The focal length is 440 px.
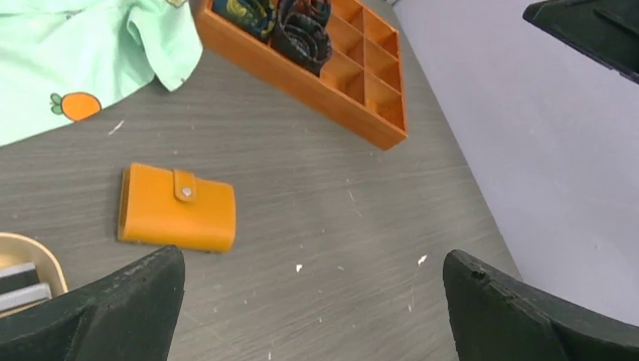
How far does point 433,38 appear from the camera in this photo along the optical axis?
941 mm

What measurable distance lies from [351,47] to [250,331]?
51.0 centimetres

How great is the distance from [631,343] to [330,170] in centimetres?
54.2

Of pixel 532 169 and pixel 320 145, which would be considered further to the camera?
pixel 532 169

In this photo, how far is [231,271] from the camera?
436mm

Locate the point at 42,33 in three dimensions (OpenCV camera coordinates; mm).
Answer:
(-261, -138, 412)

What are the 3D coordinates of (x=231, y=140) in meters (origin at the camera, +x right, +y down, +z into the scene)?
(-0.103, -0.047, 0.512)

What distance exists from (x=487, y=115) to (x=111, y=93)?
27.50 inches

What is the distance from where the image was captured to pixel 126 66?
0.450m

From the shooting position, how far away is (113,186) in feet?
1.305

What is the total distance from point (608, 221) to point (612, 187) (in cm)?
6.0

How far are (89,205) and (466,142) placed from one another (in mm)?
739

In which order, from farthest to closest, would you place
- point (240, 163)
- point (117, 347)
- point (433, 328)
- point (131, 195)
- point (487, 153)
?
1. point (487, 153)
2. point (433, 328)
3. point (240, 163)
4. point (131, 195)
5. point (117, 347)

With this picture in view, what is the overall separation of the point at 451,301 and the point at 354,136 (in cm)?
54.6

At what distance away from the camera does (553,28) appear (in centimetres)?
29.9

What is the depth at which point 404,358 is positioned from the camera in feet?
1.745

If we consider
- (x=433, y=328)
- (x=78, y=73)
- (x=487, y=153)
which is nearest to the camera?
(x=78, y=73)

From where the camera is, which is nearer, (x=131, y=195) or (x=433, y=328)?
(x=131, y=195)

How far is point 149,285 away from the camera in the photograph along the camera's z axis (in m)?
0.115

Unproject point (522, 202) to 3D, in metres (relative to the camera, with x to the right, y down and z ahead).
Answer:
(0.394, 0.043, 0.840)

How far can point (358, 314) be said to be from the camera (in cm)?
51.7

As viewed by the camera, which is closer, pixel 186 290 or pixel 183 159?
pixel 186 290

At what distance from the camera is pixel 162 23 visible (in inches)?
19.34
